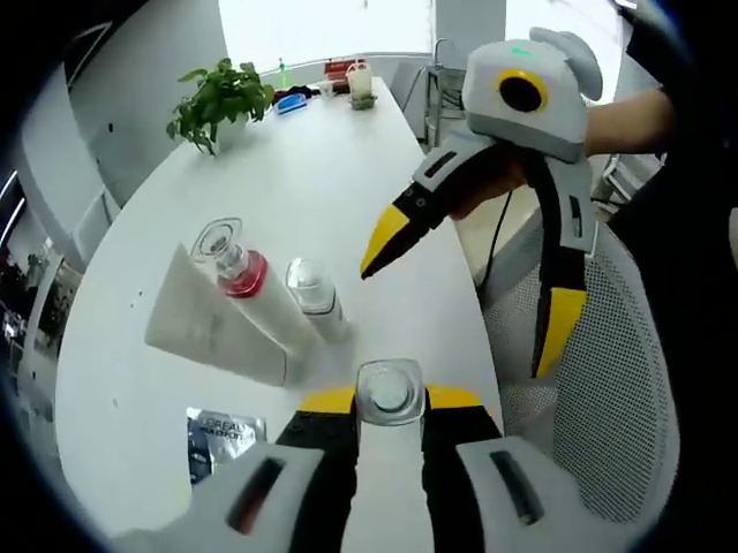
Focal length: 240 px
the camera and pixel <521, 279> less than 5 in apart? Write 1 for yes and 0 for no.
0
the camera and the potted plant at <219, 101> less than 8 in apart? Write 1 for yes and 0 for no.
0
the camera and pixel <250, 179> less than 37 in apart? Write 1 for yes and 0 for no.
1
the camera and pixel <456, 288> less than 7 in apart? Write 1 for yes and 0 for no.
0
